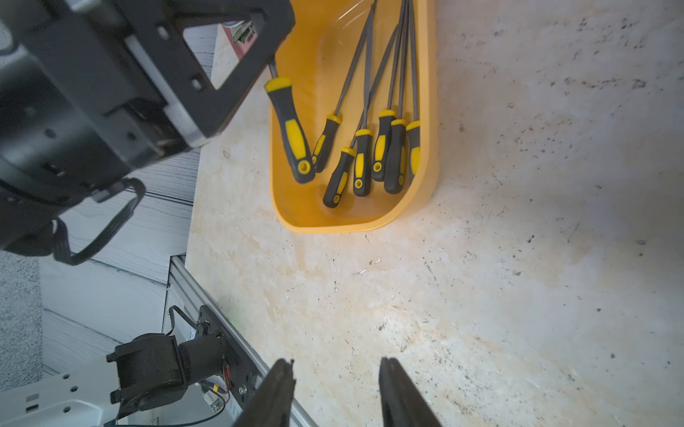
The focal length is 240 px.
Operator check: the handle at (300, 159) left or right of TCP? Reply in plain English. The handle at (300, 159)? left.
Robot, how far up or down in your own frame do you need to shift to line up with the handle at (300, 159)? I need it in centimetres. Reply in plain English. A correction of 5.3 centimeters up.
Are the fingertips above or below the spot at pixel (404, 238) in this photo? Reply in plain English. The fingertips appear below the spot at pixel (404, 238) in the photo.
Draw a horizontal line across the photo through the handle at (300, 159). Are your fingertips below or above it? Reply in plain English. The fingertips appear below the handle at (300, 159) in the photo.
